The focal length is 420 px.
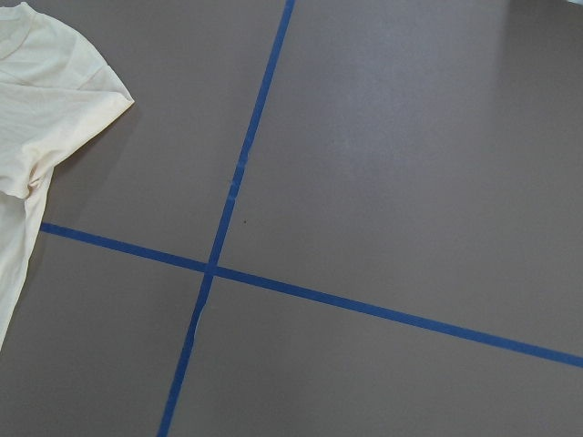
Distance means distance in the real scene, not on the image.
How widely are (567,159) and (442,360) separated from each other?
256mm

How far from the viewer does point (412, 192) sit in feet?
1.47

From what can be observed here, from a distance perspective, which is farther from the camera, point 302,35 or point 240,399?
point 302,35

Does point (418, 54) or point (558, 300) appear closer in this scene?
point (558, 300)

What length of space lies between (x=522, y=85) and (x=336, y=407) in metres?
0.40

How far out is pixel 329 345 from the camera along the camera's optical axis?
0.42 metres

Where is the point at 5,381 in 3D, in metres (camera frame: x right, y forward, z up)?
(-0.285, 0.416, -0.163)

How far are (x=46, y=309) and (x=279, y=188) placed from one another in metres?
0.27

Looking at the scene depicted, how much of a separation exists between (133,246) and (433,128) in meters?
0.35

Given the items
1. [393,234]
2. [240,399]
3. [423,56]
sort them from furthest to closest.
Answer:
[423,56] → [393,234] → [240,399]

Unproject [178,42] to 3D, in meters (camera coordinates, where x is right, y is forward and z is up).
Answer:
(-0.132, 0.488, 0.203)

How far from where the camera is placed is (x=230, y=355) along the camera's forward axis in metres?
0.42

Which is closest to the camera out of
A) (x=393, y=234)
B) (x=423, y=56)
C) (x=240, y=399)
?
(x=240, y=399)

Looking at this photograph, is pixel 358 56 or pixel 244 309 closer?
pixel 244 309

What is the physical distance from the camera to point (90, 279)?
43.5 cm

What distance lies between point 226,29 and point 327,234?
267mm

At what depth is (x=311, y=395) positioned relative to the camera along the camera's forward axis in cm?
41.0

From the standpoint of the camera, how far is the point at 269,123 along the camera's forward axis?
0.47 metres

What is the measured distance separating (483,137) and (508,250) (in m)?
0.13

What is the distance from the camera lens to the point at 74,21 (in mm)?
497

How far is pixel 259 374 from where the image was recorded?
414mm

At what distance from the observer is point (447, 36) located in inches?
19.07

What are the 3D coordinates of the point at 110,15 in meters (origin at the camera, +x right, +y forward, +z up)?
(-0.215, 0.497, 0.238)
